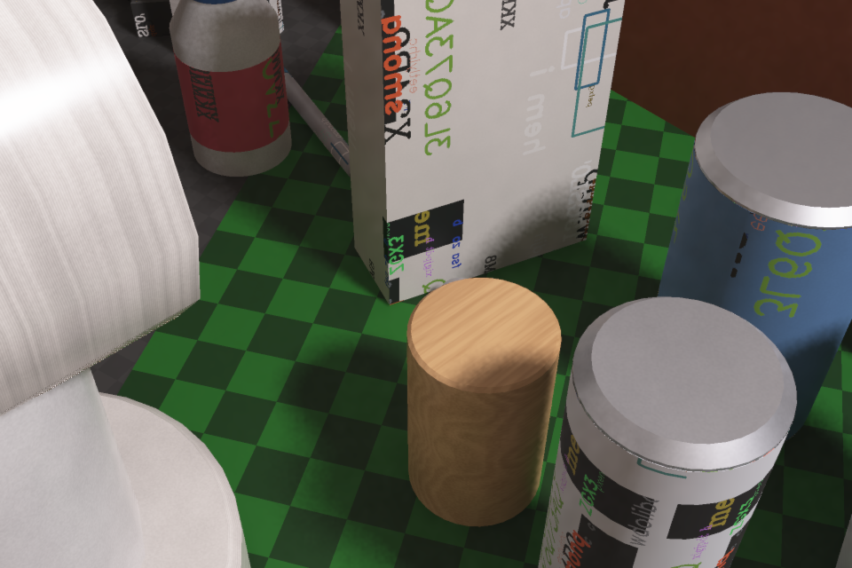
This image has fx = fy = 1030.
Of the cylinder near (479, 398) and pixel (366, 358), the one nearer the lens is the cylinder near (479, 398).
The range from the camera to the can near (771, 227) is 308 mm.
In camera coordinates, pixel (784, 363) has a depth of 248 mm.
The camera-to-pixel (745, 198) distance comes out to 310 mm.
